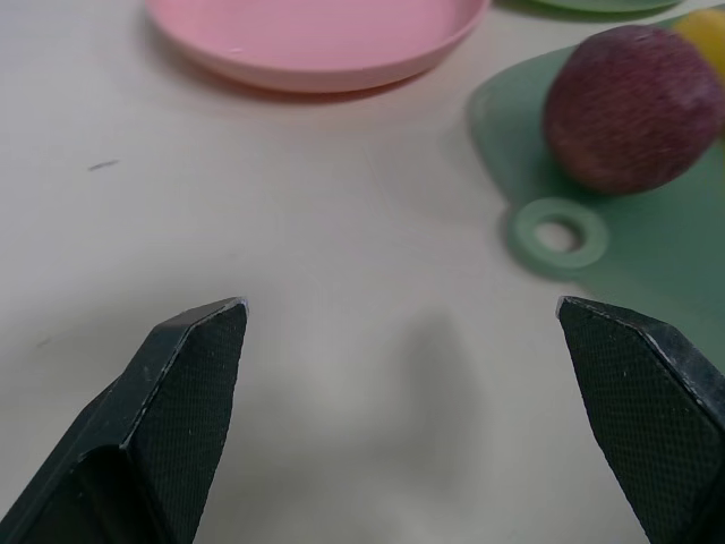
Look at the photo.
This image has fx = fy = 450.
Question: The point at column 394, row 425 closer than the point at column 612, row 109?
Answer: yes

Question: depth from camera for the point at column 437, row 86
Use centimeters.
Answer: 23.7

Question: Going by depth from the camera, is the point at column 701, row 357 the nearer one relative to the point at column 458, row 180?
Answer: yes

Question: What's the straight distance from the point at column 458, row 180 over to the point at column 394, row 425, in centimeters?
Answer: 11.3

Question: What's the distance to the point at column 683, row 362 from the camera position, in centimeters?
Answer: 6.7

Question: Guess how far the point at column 604, row 252 is from the lens. Use centimeters.
Answer: 17.2

Question: Checking: how far is the point at column 604, row 252 from the point at column 683, row 362, in centimeters?
Answer: 11.7

